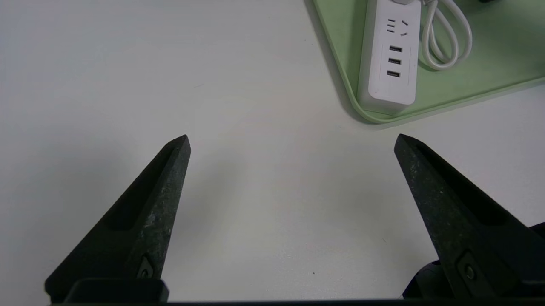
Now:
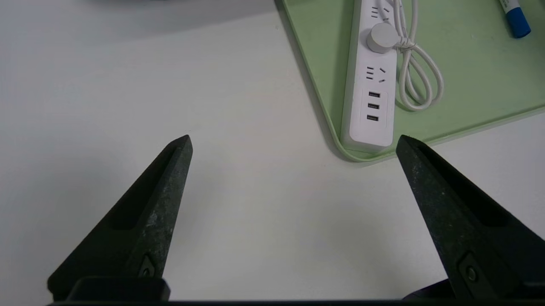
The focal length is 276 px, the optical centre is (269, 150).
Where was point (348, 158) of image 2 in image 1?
[366, 119]
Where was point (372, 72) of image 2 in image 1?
[393, 25]
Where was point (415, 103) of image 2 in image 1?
[439, 62]
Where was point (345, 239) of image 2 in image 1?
[362, 205]
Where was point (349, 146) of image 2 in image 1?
[367, 106]
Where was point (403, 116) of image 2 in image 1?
[426, 74]
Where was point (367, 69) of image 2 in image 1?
[388, 22]
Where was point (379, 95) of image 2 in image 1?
[400, 49]
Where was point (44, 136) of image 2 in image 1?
[42, 93]
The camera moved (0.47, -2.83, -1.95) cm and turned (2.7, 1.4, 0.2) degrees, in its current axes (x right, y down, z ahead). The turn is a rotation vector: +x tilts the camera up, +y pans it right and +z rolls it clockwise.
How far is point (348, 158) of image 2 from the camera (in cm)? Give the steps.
In image 1: (366, 119)
Lens distortion: small
Corrected for the turn = (366, 119) rotated by (-2.7, -1.4, -0.2) degrees = (358, 132)
Shift in y = 132 − 158 = -26 px
Pixels from centre = 132 − 150 = -18 px
Depth = (focal length × move down − pixels from centre × move ahead) / shift = (276 × (-2.83) − (-18) × (-1.95)) / (-26) = (-781.08 − 35.1) / (-26) = -816.18 / (-26) = 31.4 cm
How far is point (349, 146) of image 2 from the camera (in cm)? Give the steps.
In image 1: (367, 106)
Lens distortion: small
Corrected for the turn = (367, 106) rotated by (-2.7, -1.4, -0.2) degrees = (359, 119)
Shift in y = 119 − 146 = -27 px
Pixels from centre = 119 − 150 = -31 px
Depth = (focal length × move down − pixels from centre × move ahead) / shift = (276 × (-2.83) − (-31) × (-1.95)) / (-27) = (-781.08 − 60.45) / (-27) = -841.53 / (-27) = 31.2 cm
